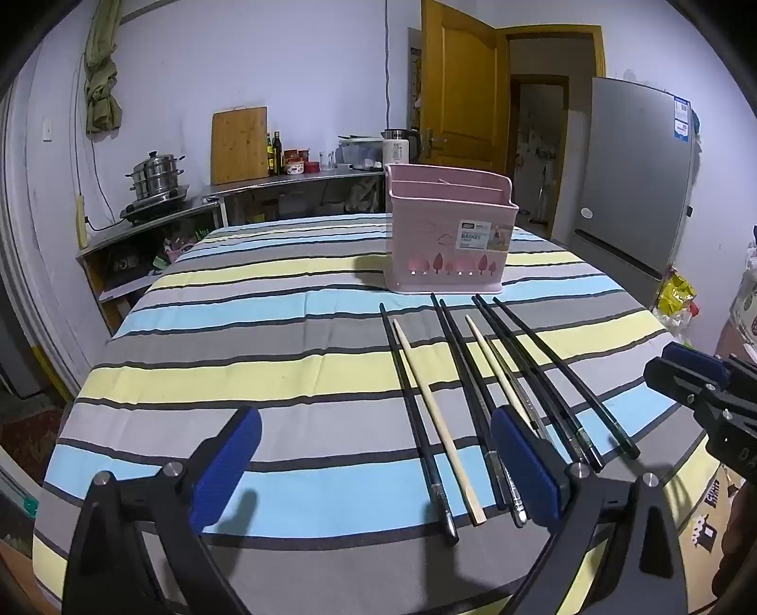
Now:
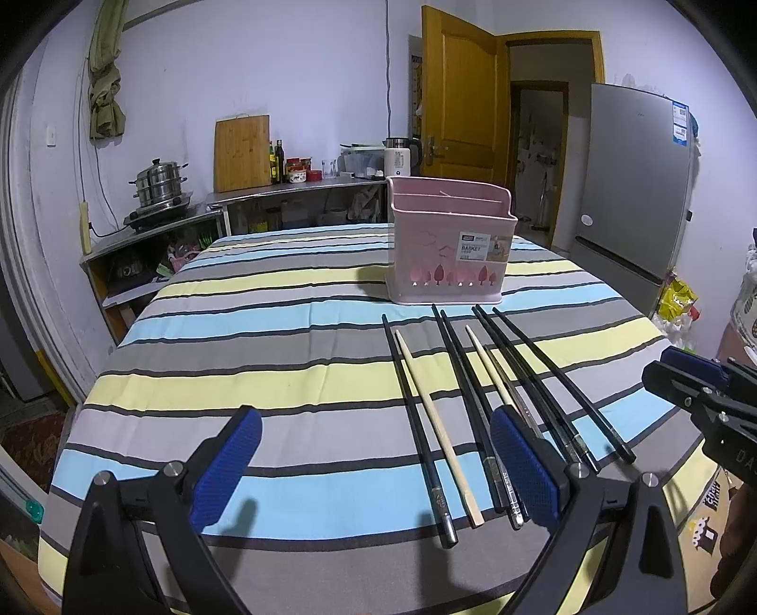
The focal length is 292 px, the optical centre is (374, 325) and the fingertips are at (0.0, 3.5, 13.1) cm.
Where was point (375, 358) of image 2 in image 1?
[372, 348]
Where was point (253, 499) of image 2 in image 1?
[253, 490]
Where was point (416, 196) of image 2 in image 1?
[414, 183]
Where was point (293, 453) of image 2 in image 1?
[287, 447]
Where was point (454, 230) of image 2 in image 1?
[454, 218]
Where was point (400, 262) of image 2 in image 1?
[399, 251]
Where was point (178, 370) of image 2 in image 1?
[170, 362]
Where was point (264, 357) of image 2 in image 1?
[258, 347]
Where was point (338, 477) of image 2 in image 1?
[333, 472]
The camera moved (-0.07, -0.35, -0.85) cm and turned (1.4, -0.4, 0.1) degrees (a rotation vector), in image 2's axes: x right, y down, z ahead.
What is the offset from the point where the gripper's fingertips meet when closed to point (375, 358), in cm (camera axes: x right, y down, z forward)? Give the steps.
In image 1: (372, 348)
Lens distortion: small
Corrected for the turn = (372, 348) rotated by (-1.4, 0.4, -0.1) degrees = (374, 355)
Parallax in y = 355 - 358 = -3 px, too small to triangulate
Depth by eye ~ 25.7 cm
Right of the camera = (x - centre x) * depth / focal length = (375 - 374) * 25.7 / 292 = 0.1 cm
Down from the camera = (y - centre y) * depth / focal length = (358 - 325) * 25.7 / 292 = 2.9 cm
From the fingertips = (right, down, depth) - fingertips = (0.1, 2.9, 25.7) - (0.0, 3.5, 13.1) = (0.1, -0.6, 12.6) cm
If I closed now, would that point be between the fingertips? no
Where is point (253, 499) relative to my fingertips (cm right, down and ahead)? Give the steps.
In image 1: (253, 490)
Lens distortion: too large to triangulate
Depth by eye ~ 14.4 cm
Right of the camera ~ -7.4 cm
Down from the camera ~ 10.7 cm
From the fingertips = (right, down, depth) - fingertips = (-7.4, 10.7, 14.4) - (0.0, 3.5, 13.1) = (-7.4, 7.2, 1.3) cm
If I closed now, would that point be between the fingertips? no
